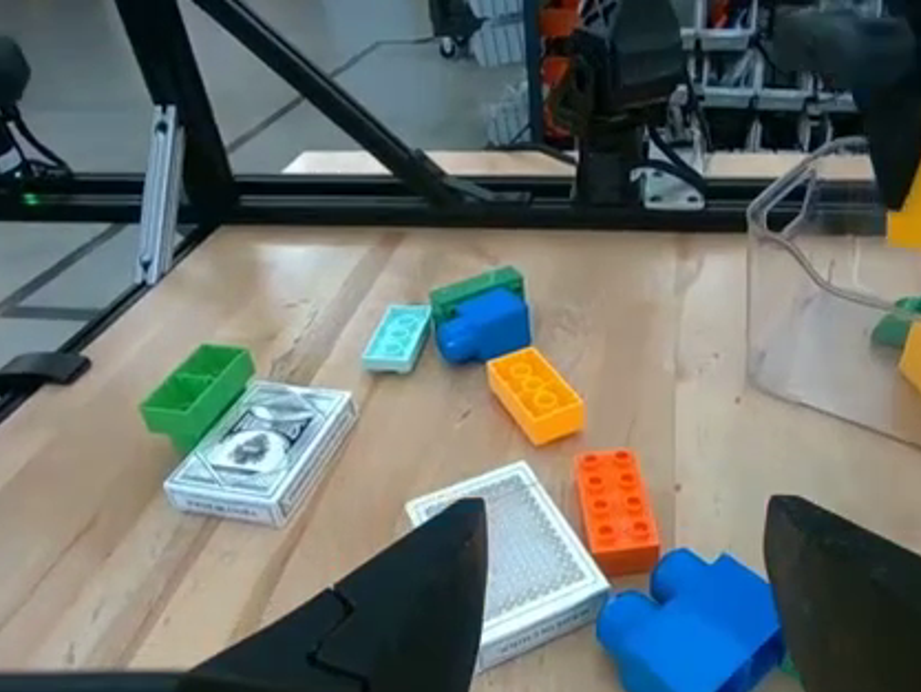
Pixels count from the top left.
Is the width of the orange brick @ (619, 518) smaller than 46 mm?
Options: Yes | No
Yes
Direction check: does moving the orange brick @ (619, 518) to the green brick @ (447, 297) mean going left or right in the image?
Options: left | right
left
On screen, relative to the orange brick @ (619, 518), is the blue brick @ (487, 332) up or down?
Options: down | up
up
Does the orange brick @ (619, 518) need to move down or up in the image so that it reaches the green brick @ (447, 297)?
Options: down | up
up
